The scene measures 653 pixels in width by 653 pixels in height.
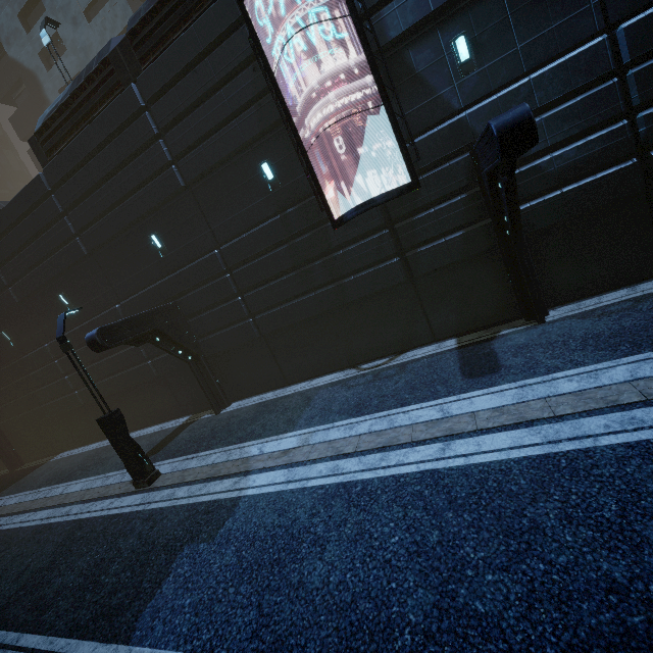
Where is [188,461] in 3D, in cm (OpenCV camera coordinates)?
(-438, 428, 1034)

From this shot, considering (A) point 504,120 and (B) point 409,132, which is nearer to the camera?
(A) point 504,120

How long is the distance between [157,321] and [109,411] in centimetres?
377

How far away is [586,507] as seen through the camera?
393 centimetres

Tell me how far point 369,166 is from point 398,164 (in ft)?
2.90

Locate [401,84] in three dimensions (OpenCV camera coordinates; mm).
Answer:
(2038, -6587, 8875)

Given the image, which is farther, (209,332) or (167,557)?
(209,332)

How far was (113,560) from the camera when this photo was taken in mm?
7039

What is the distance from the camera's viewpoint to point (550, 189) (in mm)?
8516

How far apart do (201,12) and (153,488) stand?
14352 millimetres

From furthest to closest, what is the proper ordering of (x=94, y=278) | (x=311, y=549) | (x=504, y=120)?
1. (x=94, y=278)
2. (x=504, y=120)
3. (x=311, y=549)

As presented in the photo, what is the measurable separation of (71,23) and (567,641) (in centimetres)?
4132

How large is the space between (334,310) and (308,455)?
5.39 meters

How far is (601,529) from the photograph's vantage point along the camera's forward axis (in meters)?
3.64

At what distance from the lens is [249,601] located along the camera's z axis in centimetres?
469

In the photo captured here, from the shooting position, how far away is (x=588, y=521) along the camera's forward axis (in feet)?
12.4

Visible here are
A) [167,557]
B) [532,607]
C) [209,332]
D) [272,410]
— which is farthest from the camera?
[209,332]

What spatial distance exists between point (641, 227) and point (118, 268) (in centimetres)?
1780

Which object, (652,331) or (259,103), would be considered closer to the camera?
(652,331)

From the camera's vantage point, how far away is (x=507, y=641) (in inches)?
122

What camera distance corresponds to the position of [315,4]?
28.7ft

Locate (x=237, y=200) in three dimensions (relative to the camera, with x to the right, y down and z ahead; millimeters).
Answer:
(-3104, -4381, 11352)

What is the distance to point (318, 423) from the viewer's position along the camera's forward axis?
895 cm
